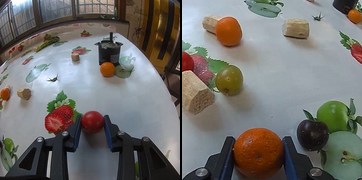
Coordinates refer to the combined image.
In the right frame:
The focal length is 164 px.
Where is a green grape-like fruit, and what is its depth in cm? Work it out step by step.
Position in the image: (229, 79)
Edge pixels: (229, 65), (229, 95)
Apparent span = 95 - 65 = 30 px
True span ≈ 2.8 cm
Distance = focal length × true span / apparent span = 164 × 2.8 / 30 = 15.3 cm
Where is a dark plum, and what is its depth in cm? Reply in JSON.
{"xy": [312, 135], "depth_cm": 12.2}
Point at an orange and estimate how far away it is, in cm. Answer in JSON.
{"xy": [257, 155], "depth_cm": 9.7}
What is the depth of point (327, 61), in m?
0.205
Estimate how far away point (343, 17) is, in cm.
30.8
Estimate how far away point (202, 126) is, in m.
0.134
